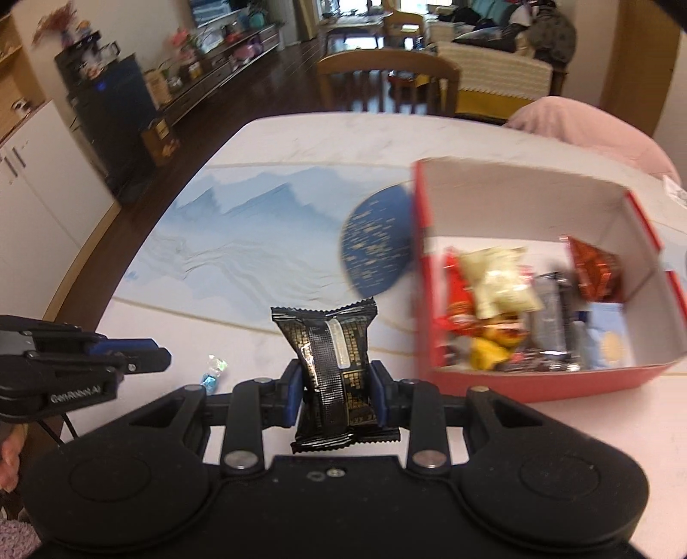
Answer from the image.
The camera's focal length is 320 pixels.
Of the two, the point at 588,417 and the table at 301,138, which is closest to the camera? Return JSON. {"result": "point at 588,417"}
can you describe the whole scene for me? a gripper holds a black wrapped packet above a pale table printed with blue mountains, and an open red and white box of colorful packets sits on the right. another gripper pokes in from the left near a small blue and clear wrapped item. behind the table there's a wooden chair, a dark floor, white cabinets and a cluttered living area.
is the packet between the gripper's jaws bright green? no, it's black
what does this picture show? a black gripper is holding a shiny black snack-like packet over a dining table, next to an open box of assorted packets.
